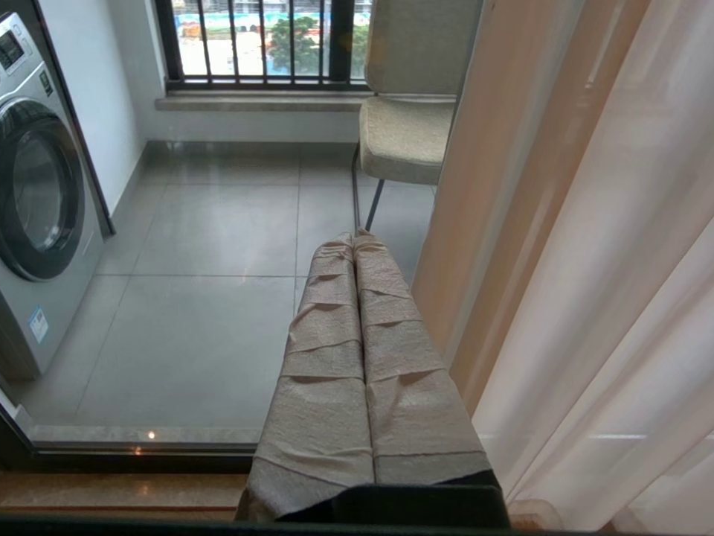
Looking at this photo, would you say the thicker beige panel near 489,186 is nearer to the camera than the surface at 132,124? Yes.
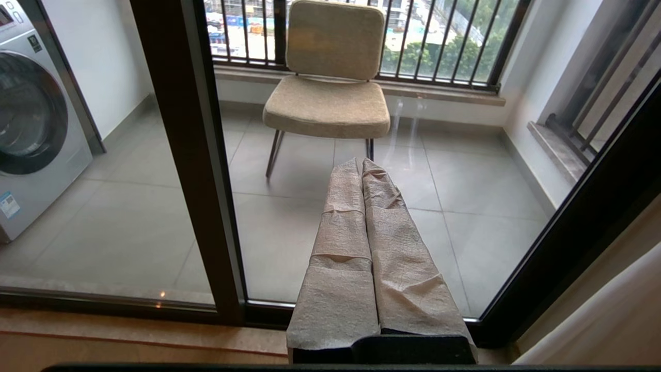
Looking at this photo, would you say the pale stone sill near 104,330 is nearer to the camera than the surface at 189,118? No.
